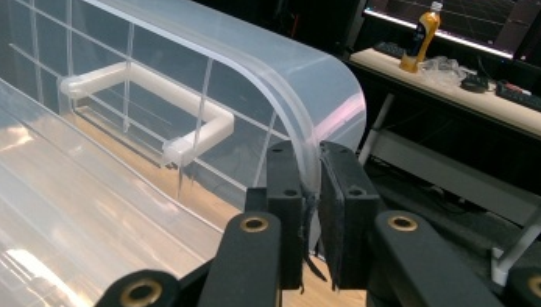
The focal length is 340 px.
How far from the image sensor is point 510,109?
100.1 cm

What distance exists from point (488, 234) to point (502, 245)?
7.5 centimetres

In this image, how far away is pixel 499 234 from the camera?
5.639ft

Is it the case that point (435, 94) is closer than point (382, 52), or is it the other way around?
point (435, 94)

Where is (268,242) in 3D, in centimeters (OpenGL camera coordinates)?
(0.0, -1.7, -6.6)

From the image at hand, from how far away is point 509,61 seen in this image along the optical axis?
126.1 centimetres

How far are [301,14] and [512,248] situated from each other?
149.8cm

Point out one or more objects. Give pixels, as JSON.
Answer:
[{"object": "white handle", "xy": [167, 91]}]

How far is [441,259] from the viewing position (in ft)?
0.196

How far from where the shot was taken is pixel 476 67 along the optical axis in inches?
51.28

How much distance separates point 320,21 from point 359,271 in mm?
1855

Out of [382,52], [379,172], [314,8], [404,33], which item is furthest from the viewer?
[379,172]

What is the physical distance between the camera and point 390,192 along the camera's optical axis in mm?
1817

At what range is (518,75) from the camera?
1319 mm

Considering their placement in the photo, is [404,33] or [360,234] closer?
[360,234]

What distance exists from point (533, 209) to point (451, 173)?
339 millimetres

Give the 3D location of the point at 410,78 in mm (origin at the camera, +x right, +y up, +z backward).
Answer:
(432, 230, -1025)

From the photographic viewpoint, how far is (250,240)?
6.7 centimetres
